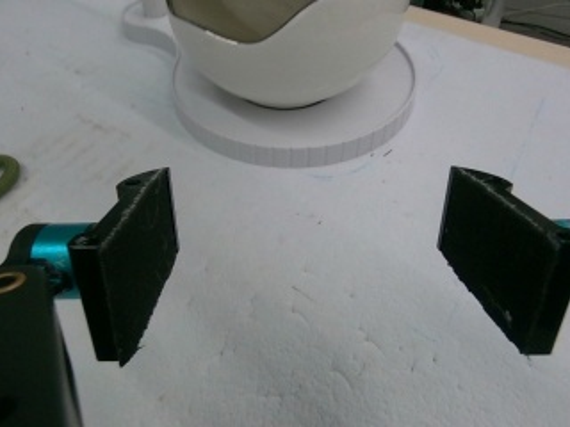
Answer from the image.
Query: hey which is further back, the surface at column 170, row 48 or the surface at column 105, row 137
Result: When the surface at column 170, row 48 and the surface at column 105, row 137 are compared by camera distance, the farther is the surface at column 170, row 48.
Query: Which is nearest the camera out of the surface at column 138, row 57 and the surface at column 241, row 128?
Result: Between the surface at column 138, row 57 and the surface at column 241, row 128, the one that comes first in depth is the surface at column 241, row 128.
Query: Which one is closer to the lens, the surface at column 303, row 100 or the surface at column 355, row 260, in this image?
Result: Of the two, the surface at column 303, row 100 and the surface at column 355, row 260, the one nearest the camera is the surface at column 355, row 260.
